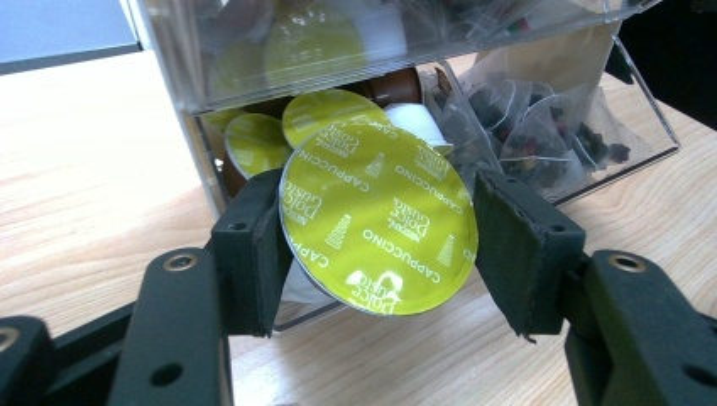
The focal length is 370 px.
Input: Find a green-lidded coffee capsule and give the pixel. It may not be in the frame, in which case answer "skip".
Output: (377, 222)
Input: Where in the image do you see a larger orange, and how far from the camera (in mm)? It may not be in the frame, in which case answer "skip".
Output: skip
